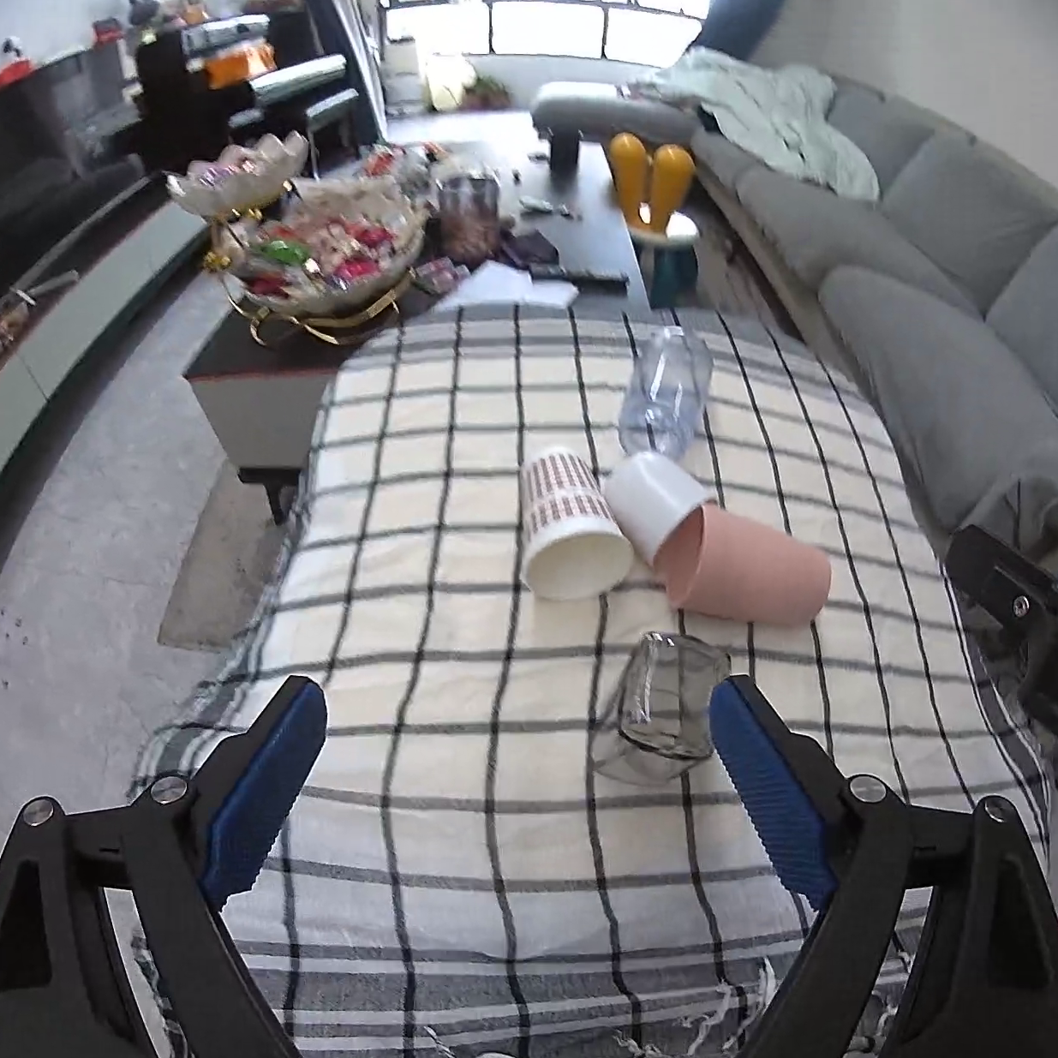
(1) If the pink cup seen at (x=747, y=568) and the patterned paper cup seen at (x=571, y=528) traded places, would the pink cup seen at (x=747, y=568) then be on the right or left of the patterned paper cup seen at (x=571, y=528) in the photo?
Solution: left
(2) Suppose the pink cup seen at (x=747, y=568) gets flicked horizontally so it crosses the whole picture before leaving. Does it go left or right?
Solution: left
